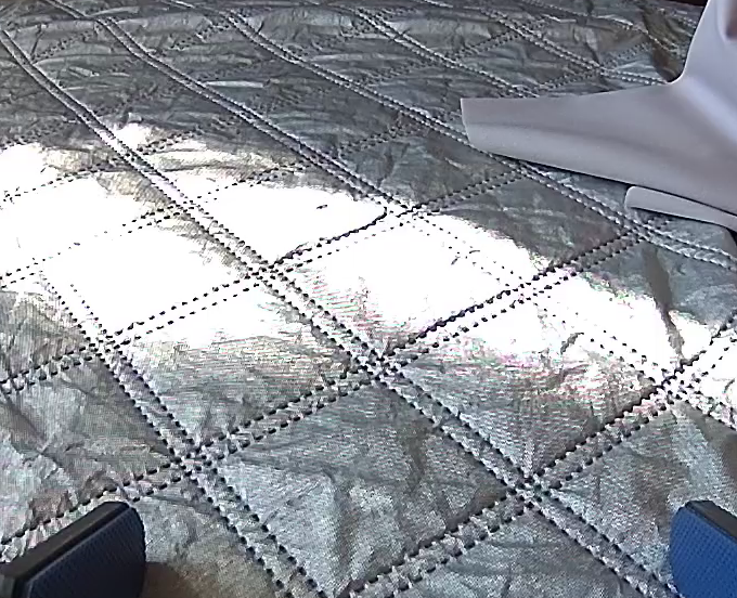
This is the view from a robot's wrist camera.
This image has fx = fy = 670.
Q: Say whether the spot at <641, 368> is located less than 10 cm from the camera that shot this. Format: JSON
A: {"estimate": false}
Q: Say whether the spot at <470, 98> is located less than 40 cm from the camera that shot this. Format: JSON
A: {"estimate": true}
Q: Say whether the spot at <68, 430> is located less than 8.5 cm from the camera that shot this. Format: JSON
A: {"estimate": false}
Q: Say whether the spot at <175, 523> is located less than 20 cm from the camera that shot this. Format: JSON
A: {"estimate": true}
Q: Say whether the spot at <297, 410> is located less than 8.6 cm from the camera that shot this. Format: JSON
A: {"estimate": false}
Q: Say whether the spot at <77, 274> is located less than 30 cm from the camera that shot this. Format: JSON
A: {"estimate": true}
